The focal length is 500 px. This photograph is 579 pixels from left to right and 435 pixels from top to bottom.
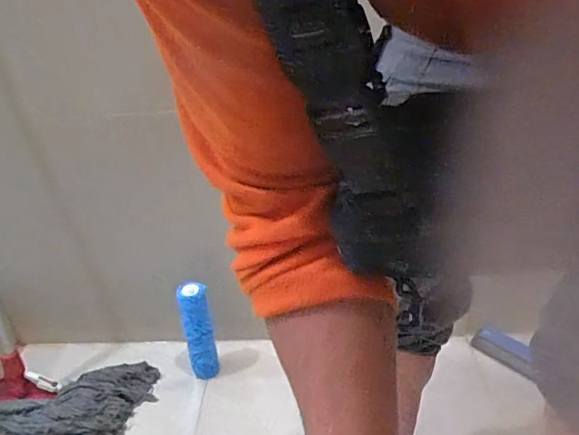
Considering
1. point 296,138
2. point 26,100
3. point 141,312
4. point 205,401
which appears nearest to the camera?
point 296,138

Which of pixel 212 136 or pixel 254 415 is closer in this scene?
pixel 212 136

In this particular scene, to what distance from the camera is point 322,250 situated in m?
0.30

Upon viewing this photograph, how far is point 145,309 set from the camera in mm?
1486

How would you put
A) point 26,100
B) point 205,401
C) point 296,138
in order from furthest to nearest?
point 205,401, point 26,100, point 296,138

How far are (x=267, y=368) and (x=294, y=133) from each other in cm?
87.7

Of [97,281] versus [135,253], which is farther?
[135,253]

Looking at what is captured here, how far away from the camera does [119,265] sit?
4.622ft

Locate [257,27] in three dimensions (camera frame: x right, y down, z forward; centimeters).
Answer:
(-1.5, -9.2, 24.0)

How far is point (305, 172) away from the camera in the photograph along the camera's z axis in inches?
11.55

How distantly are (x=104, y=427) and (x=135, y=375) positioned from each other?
5.06 inches

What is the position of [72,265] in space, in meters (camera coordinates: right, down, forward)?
(-0.546, 0.120, 1.252)

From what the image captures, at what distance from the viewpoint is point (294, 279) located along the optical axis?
0.30 m

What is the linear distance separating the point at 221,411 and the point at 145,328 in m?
0.55

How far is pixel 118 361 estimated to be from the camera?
44.65 inches

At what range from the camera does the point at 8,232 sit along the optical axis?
1015 millimetres

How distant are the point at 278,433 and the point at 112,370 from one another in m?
0.41

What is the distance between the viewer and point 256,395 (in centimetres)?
103.1

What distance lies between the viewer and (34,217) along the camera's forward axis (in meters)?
1.10

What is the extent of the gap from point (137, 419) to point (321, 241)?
2.886ft

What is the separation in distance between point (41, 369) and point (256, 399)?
1.493 feet

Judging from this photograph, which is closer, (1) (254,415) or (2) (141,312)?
(1) (254,415)

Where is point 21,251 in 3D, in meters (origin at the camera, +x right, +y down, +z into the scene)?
(-0.576, 0.073, 1.068)
